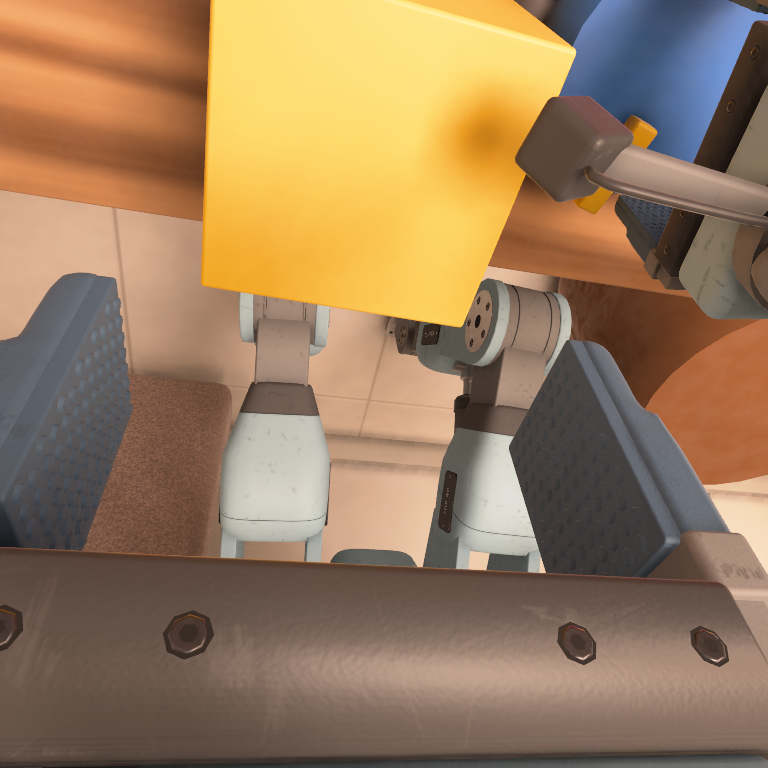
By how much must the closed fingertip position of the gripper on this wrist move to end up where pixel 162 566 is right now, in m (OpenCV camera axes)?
(-0.015, 0.022, -0.069)

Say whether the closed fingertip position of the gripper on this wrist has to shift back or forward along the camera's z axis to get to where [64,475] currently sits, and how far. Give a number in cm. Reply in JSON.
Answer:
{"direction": "back", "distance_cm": 4.0}

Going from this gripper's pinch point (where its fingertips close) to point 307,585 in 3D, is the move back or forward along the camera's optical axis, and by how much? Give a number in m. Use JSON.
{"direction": "back", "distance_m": 0.067}

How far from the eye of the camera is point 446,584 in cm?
6.8

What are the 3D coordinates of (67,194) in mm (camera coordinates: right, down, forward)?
(-201, -120, 361)

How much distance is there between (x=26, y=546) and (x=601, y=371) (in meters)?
0.11

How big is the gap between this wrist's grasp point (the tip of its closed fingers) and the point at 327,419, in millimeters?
1498

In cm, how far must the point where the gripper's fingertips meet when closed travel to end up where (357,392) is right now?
142.4

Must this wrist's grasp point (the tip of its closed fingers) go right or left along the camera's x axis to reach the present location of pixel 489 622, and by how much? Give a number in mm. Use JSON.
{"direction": "right", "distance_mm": 21}

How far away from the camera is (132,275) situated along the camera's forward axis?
126.2 centimetres

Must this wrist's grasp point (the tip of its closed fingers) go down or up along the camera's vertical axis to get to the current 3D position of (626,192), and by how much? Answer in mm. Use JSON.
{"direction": "up", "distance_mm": 54}

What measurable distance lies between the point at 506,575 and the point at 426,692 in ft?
0.06

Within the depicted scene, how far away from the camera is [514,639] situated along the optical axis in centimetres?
6.5

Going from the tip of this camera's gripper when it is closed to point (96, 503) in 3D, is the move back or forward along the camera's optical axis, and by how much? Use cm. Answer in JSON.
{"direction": "back", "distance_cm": 2.1}

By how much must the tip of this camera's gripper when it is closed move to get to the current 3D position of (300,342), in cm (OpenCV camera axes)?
(-10.0, -5.2, 61.4)

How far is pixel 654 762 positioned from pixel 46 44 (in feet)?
1.29

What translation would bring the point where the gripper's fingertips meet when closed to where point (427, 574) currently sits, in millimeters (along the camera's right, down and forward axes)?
(14, 25, -63)

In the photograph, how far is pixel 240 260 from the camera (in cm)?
25.6

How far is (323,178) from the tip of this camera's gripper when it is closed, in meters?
0.13

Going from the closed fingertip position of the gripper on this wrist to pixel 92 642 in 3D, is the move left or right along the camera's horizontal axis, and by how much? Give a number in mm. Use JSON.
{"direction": "left", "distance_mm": 19}
